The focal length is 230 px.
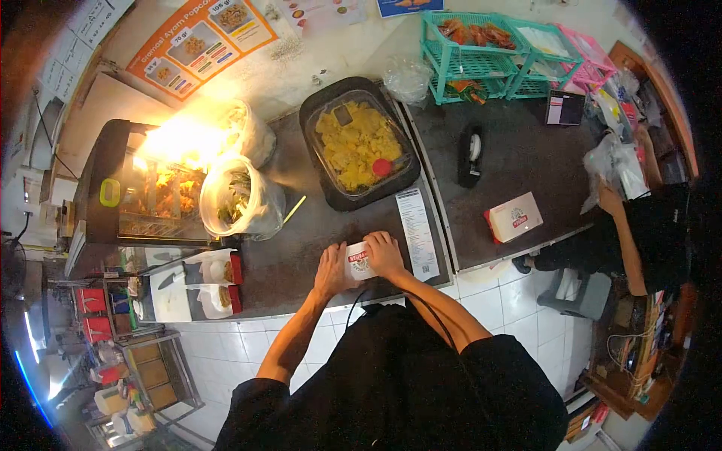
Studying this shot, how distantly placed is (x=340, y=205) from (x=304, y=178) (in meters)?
0.17

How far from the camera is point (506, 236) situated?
1.863 feet

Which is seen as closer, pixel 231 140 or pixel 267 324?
pixel 231 140

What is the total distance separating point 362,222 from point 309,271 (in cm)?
24.3

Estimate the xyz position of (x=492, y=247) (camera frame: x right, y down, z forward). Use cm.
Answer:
(44.6, 4.6, 63.8)

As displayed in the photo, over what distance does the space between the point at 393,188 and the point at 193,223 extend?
0.78 metres

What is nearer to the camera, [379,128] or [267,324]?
[379,128]

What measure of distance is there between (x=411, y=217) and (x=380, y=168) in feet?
0.59

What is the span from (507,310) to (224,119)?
1867 mm

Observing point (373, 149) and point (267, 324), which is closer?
point (373, 149)

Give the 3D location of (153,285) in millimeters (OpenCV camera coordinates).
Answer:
(-1240, 326, 1015)

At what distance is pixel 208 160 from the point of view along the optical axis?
67.9 cm

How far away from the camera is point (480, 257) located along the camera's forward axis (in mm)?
645

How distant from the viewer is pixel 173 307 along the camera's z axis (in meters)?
0.93

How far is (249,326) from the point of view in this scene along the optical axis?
1.72m

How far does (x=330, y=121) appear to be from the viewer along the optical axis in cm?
75.2

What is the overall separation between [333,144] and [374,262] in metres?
0.42

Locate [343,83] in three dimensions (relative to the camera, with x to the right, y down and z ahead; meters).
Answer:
(-0.032, -0.562, 0.735)

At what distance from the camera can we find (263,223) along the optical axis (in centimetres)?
74.1

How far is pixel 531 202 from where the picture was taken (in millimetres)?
561

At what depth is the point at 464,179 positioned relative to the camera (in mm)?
681
